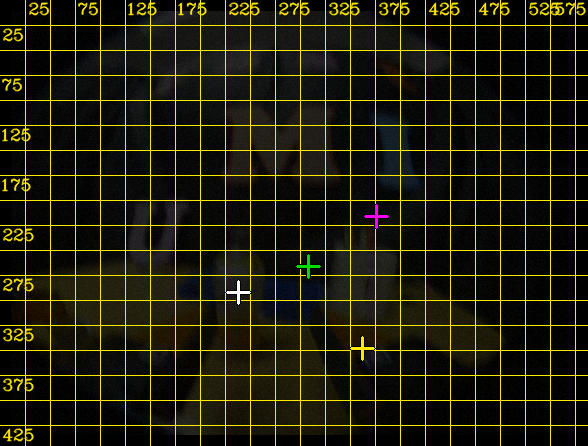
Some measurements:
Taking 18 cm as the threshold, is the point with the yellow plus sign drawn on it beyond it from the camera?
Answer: no
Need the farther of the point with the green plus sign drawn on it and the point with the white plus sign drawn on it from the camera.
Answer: point with the green plus sign drawn on it
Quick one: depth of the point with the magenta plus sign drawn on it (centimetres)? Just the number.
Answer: 45.5
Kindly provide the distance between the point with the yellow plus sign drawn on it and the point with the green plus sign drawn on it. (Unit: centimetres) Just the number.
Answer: 41.2
